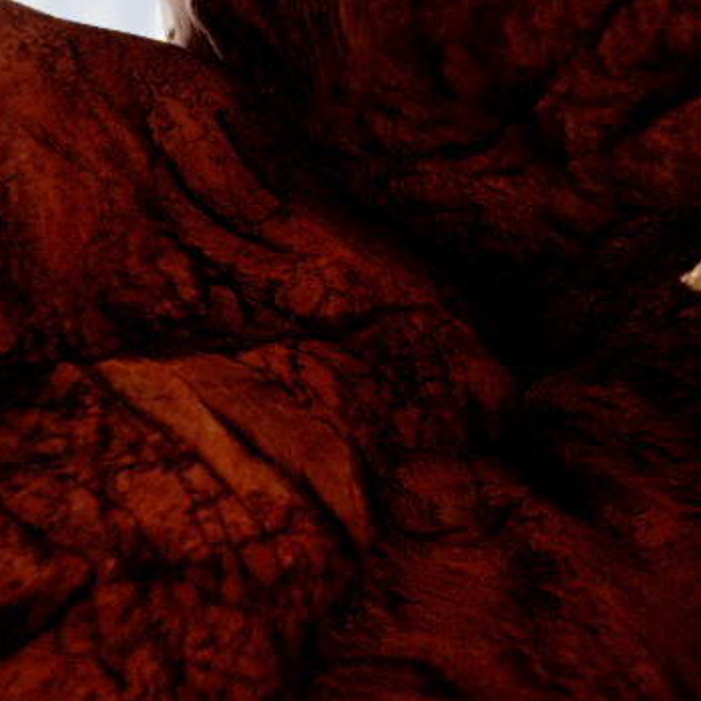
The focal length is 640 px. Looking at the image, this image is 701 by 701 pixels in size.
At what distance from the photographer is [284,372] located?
7.03 meters

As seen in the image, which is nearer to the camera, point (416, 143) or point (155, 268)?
point (155, 268)

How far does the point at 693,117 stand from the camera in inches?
292

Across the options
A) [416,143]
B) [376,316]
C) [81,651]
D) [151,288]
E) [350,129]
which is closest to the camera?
[81,651]

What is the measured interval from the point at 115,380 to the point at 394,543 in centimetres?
300

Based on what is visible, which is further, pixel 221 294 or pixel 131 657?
pixel 221 294

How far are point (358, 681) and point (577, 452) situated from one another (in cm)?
372

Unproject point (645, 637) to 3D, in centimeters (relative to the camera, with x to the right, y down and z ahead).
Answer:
(212, 202, 476)

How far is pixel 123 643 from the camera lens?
15.1 feet

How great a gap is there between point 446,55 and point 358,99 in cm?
197

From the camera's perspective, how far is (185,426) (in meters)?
5.89

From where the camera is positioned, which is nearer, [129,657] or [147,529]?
[129,657]

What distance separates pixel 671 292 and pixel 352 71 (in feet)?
19.7

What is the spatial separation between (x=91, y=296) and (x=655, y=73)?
694 cm

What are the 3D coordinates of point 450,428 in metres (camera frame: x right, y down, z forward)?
(1.29, 0.96, 8.27)

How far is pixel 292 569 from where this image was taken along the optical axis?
220 inches

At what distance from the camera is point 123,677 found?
449cm

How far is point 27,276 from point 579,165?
7079 mm

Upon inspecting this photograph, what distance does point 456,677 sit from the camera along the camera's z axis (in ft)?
15.0

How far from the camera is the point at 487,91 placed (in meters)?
8.58

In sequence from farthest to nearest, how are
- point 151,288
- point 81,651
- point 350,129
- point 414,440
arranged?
1. point 350,129
2. point 414,440
3. point 151,288
4. point 81,651

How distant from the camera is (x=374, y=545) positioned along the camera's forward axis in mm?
6283

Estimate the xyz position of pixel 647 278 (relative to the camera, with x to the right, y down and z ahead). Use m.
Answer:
(3.71, -0.92, 7.83)
